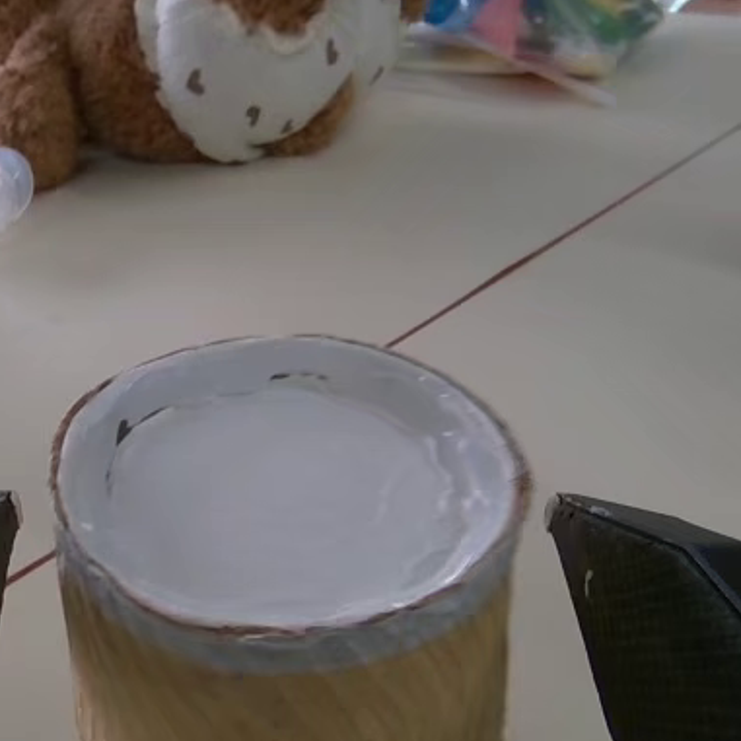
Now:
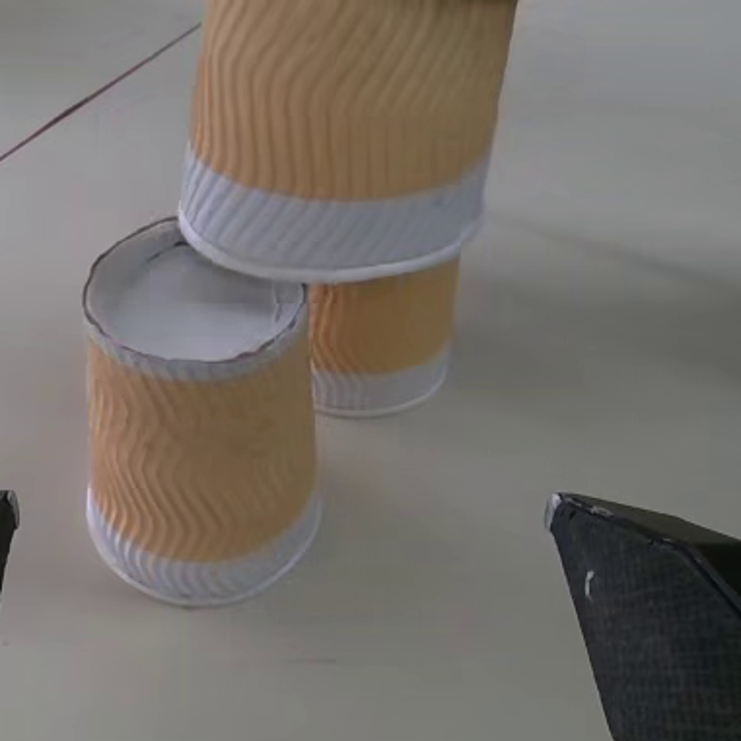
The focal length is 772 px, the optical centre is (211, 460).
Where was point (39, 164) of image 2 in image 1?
[482, 332]
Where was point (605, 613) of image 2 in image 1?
on the gripper
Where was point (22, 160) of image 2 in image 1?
[456, 325]
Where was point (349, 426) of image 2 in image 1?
out of view
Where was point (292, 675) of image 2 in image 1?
out of view
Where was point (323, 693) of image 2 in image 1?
out of view
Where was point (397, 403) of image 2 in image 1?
out of view
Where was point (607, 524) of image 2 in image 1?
on the gripper
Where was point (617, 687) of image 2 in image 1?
on the gripper
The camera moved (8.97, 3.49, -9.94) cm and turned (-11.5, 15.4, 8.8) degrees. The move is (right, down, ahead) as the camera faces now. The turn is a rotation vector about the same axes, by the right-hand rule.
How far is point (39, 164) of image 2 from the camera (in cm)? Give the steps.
Same point in image 1: (482, 332)
Lens distortion: small
Without the rotation = (482, 332) rotated by (11.5, -15.4, -8.8) degrees = (239, 151)
Parallax in x = 239 - 39 = 200 px
Pixels from centre = 239 - 211 = 28 px
Depth = (focal length * move right - pixels from centre * move ahead) / parallax = (772 * 8.97 - 28 * (-9.94)) / 200 = (6924.84 - (-278.32)) / 200 = 7203.16 / 200 = 36.0 cm
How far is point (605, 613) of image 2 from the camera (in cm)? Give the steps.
Same point in image 1: it moves with the camera, so can't triangulate
Estimated depth ≈ 8.8 cm
